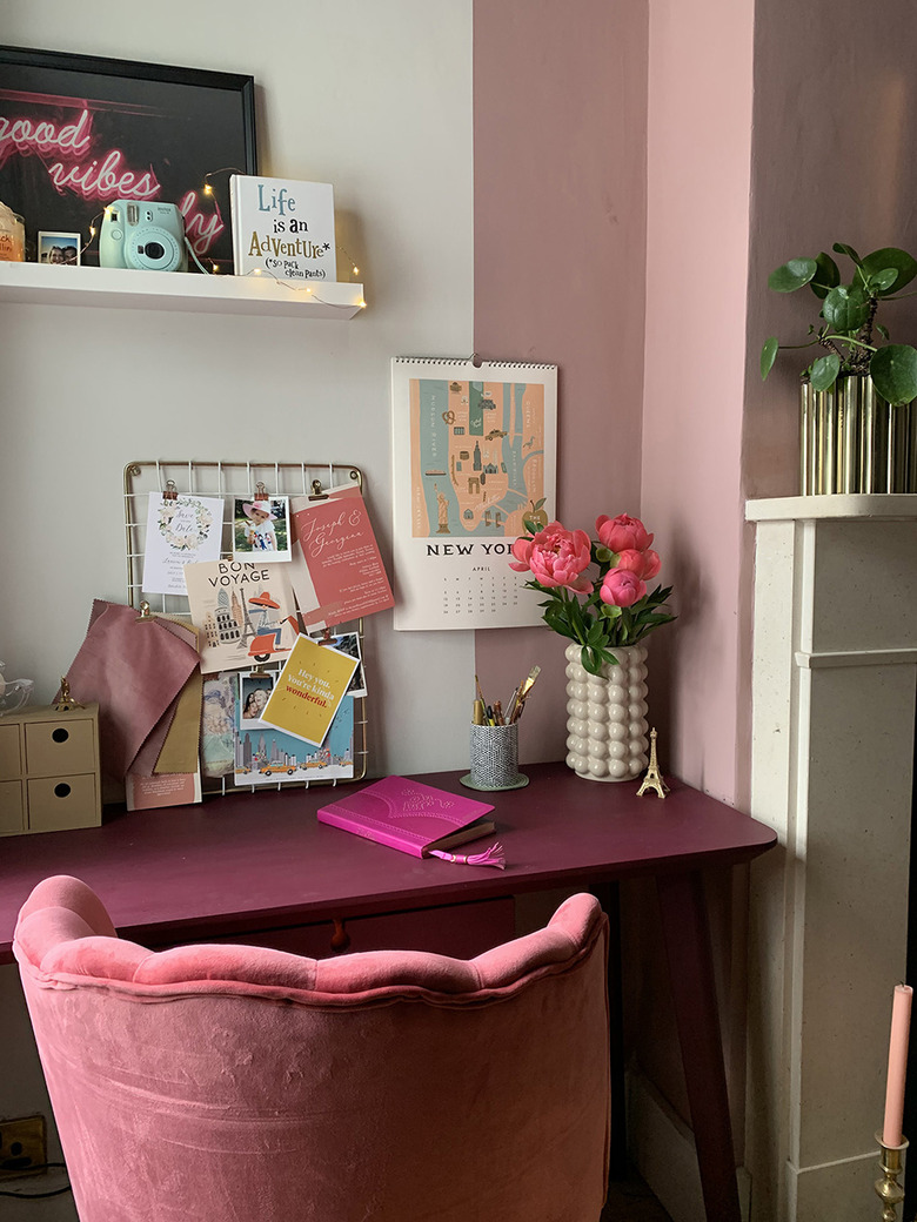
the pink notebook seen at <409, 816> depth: 1756 millimeters
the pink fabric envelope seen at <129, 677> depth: 1840 millimeters
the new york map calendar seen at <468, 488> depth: 1996 millimeters
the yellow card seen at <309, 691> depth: 1925 millimeters
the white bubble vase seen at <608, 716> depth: 1933 millimeters
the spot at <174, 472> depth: 1877 millimeters
